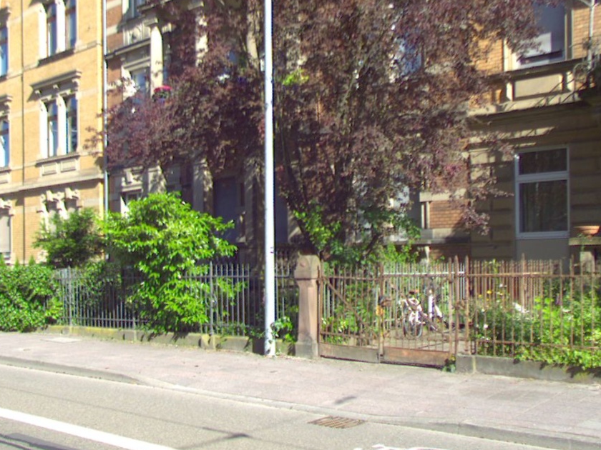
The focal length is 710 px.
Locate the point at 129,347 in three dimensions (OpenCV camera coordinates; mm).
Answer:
(-3073, 2127, 12435)

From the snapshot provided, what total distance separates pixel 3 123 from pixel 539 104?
71.2 feet

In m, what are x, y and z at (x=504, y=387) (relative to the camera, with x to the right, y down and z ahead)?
(2.33, 1.84, 8.50)

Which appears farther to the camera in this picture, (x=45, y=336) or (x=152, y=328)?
(x=45, y=336)

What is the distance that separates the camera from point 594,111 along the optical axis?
14700 mm

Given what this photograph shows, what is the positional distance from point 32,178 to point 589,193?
19239 mm

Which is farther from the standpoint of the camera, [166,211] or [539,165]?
[539,165]

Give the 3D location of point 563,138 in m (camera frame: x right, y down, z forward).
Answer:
(5.17, -1.64, 15.06)

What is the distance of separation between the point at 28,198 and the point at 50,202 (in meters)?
1.20

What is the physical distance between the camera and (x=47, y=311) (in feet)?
49.0

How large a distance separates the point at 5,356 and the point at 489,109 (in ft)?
35.6

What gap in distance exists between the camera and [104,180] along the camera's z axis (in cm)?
2354

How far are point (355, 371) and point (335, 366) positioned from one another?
1.26 ft

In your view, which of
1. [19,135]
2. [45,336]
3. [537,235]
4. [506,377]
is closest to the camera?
[506,377]

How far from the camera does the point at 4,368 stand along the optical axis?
430 inches

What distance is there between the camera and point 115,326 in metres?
14.2

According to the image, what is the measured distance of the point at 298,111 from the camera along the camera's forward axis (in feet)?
40.2

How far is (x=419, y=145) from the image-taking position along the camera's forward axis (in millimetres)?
11963

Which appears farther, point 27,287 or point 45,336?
point 27,287

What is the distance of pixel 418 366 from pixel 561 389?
213 cm

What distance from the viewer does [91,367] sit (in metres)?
10.3

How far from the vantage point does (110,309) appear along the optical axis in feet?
52.3

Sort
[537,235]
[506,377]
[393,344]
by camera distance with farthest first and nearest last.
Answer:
[537,235] > [393,344] > [506,377]
